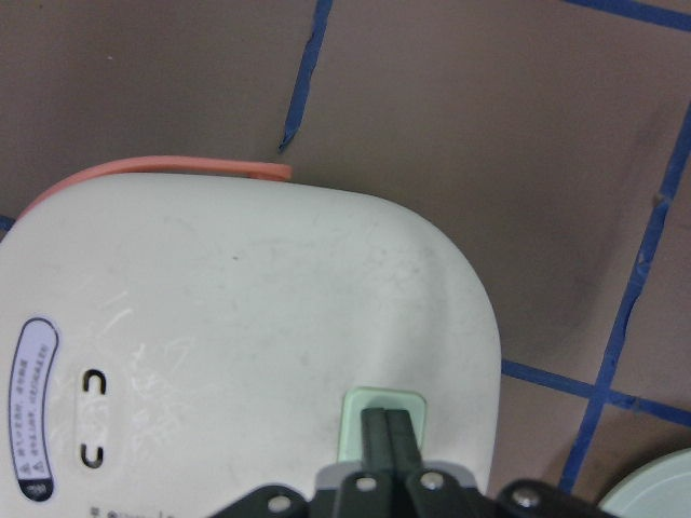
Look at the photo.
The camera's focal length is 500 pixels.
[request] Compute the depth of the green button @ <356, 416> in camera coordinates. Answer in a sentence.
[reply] It's roughly 15.6 cm from the lens.
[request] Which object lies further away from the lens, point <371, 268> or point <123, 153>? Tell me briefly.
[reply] Farther: point <123, 153>
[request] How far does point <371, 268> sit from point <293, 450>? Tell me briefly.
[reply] Straight line: 6.3 cm.
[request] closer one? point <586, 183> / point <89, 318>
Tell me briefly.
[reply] Point <89, 318>, I think.
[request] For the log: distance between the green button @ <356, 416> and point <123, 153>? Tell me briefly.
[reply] 27.6 cm
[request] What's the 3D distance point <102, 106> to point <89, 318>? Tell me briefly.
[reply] approx 23.9 cm
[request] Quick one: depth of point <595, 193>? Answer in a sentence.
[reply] I'd estimate 32.1 cm.
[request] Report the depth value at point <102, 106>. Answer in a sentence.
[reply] The depth is 34.4 cm.
